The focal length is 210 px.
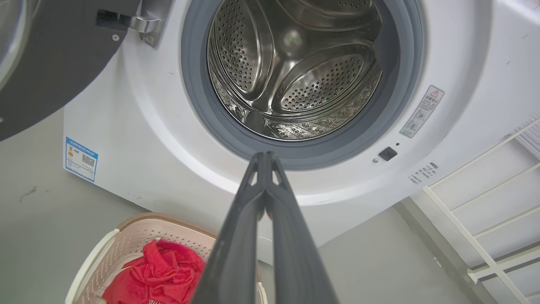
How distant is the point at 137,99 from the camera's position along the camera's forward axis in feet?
1.078

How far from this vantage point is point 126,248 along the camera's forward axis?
39.4 centimetres

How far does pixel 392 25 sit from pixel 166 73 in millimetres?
326

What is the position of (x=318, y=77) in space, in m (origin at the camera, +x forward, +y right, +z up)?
(0.689, 0.168, 0.229)

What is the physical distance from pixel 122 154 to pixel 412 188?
551 millimetres

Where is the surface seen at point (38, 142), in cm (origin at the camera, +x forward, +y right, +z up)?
(47.1, -55.3, 0.8)

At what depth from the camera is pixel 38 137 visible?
0.472 metres

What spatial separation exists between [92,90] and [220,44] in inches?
16.65

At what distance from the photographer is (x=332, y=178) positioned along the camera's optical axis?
40.3cm

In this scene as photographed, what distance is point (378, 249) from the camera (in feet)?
3.327

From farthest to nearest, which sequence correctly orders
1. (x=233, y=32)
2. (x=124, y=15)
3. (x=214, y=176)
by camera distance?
(x=233, y=32) → (x=214, y=176) → (x=124, y=15)

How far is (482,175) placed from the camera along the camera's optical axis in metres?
1.304

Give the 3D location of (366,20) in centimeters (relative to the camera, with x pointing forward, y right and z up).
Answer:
(56.7, 27.4, 34.8)

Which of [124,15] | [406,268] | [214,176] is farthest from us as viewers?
[406,268]

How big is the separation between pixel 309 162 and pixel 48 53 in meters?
0.375

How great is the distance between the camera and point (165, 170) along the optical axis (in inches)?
16.19

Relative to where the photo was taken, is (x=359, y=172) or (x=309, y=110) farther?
(x=309, y=110)

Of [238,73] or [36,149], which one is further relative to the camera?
[238,73]

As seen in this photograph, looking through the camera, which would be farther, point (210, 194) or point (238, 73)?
point (238, 73)

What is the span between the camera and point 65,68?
0.221 m

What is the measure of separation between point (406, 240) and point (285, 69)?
1276 millimetres

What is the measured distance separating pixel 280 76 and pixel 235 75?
0.502ft

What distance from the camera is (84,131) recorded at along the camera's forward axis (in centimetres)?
37.9
